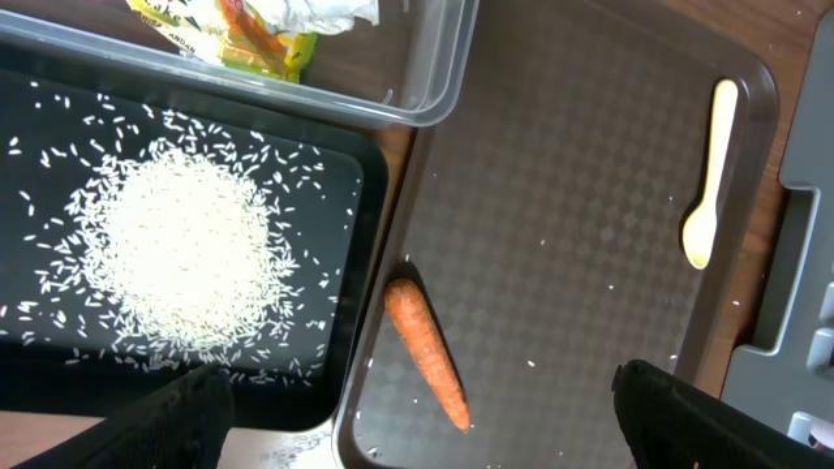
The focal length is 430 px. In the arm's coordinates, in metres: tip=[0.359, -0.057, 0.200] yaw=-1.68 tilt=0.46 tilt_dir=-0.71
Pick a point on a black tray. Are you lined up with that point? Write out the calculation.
Black tray: pixel (87, 388)
Going straight down, the gripper lands at: (338, 259)
Gap right in the image ≈ -0.151 m
Gap up in the image ≈ -0.074 m
Image right, in the arm's axes = (cos(yaw), sin(yaw)) = (cos(-1.68), sin(-1.68)) = (-0.109, -0.994)
Image up, in the arm's axes = (-sin(yaw), cos(yaw)) = (0.994, -0.109)
Move = gap right × image right + gap up × image up = -0.151 × (-0.109, -0.994) + (-0.074) × (0.994, -0.109) = (-0.057, 0.158) m
Target = tip + move = (0.359, -0.057) + (-0.057, 0.158) = (0.302, 0.101) m
Length of the move = √((-0.057)² + 0.158²) = 0.168 m
Lined up (within 0.02 m)? 0.168 ≥ 0.02, so no
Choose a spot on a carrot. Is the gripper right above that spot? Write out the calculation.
Carrot: pixel (407, 306)
Going straight down, the gripper lands at: (338, 259)
Gap right in the image ≈ 0.045 m
Gap up in the image ≈ -0.031 m
Image right, in the arm's axes = (cos(yaw), sin(yaw)) = (cos(-1.68), sin(-1.68)) = (-0.109, -0.994)
Image up, in the arm's axes = (-sin(yaw), cos(yaw)) = (0.994, -0.109)
Move = gap right × image right + gap up × image up = 0.045 × (-0.109, -0.994) + (-0.031) × (0.994, -0.109) = (-0.036, -0.041) m
Target = tip + move = (0.359, -0.057) + (-0.036, -0.041) = (0.323, -0.098) m
Length of the move = √((-0.036)² + (-0.041)²) = 0.055 m
Lined up (within 0.02 m)? 0.055 ≥ 0.02, so no
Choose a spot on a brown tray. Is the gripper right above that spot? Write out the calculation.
Brown tray: pixel (551, 189)
Going straight down, the gripper lands at: (338, 259)
Gap right in the image ≈ 0.162 m
Gap up in the image ≈ 0.051 m
Image right, in the arm's axes = (cos(yaw), sin(yaw)) = (cos(-1.68), sin(-1.68)) = (-0.109, -0.994)
Image up, in the arm's axes = (-sin(yaw), cos(yaw)) = (0.994, -0.109)
Move = gap right × image right + gap up × image up = 0.162 × (-0.109, -0.994) + 0.051 × (0.994, -0.109) = (0.033, -0.167) m
Target = tip + move = (0.359, -0.057) + (0.033, -0.167) = (0.392, -0.224) m
Length of the move = √(0.033² + (-0.167)²) = 0.170 m
Lined up (within 0.02 m)? 0.170 ≥ 0.02, so no
